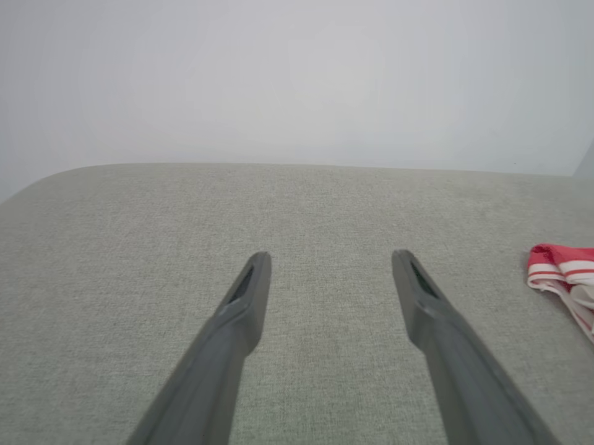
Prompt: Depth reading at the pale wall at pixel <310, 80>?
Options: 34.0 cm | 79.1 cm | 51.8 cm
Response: 51.8 cm

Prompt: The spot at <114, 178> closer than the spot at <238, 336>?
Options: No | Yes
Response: No

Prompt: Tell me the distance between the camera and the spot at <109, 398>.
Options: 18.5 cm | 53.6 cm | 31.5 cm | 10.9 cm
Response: 18.5 cm

